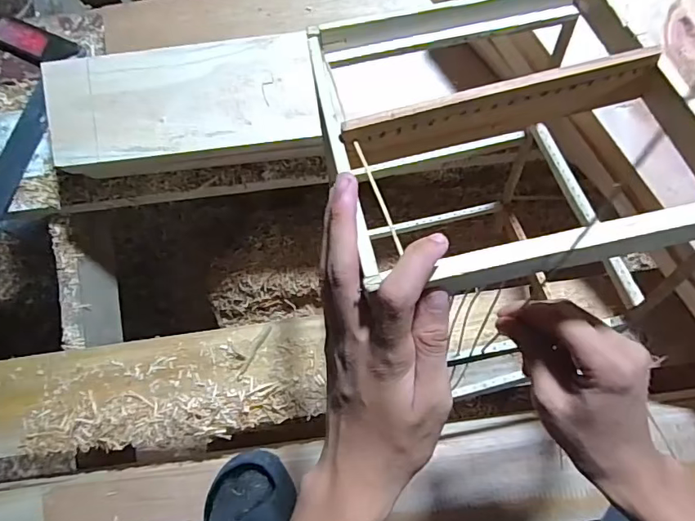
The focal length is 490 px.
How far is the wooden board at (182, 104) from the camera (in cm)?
55.2
